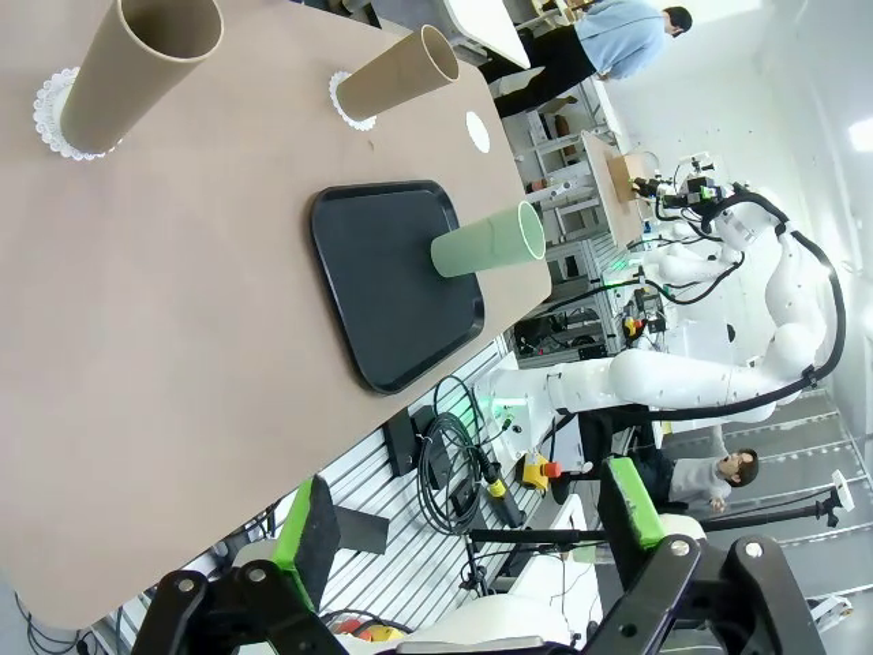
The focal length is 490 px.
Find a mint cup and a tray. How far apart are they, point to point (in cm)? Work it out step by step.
Mint cup: at (508, 238), depth ≈ 67.7 cm
Tray: at (407, 317), depth ≈ 67.1 cm
Offset in the image plane ≈ 17.9 cm
Depth offset = 67.7 - 67.1 = 0.6 cm
Distance = sqrt(offset in the image plane^2 + depth offset^2) = sqrt(17.9^2 + 0.6^2) = 17.9 cm
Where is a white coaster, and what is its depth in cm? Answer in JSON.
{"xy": [368, 123], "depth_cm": 68.2}
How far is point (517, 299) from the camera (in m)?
0.994
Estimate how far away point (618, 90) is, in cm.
436.7
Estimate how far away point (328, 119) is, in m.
0.607
